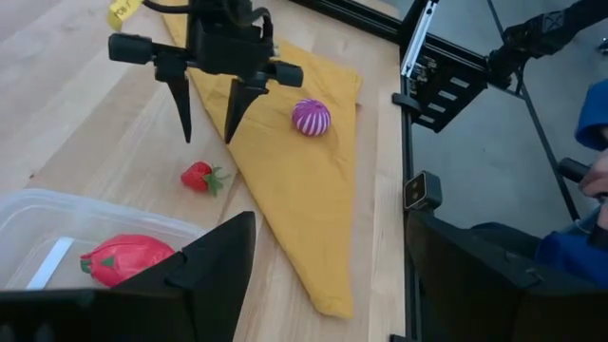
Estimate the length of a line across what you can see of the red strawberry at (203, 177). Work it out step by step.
Physical span ≈ 4.3 cm
Endpoints: (185, 171), (221, 183)
Span in the image = √((221 - 185)² + (183 - 171)²) = 38 px
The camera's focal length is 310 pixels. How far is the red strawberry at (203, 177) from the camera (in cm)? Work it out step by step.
Distance from the camera = focal length × physical span / span in the image = 310 × 4.3 / 38 = 35.1 cm
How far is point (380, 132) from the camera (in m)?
0.509
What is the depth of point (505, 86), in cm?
73.0
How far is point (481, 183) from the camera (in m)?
1.808
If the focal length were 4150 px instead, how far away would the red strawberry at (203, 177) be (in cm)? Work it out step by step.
Distance from the camera = focal length × physical span / span in the image = 4150 × 4.3 / 38 = 469.6 cm
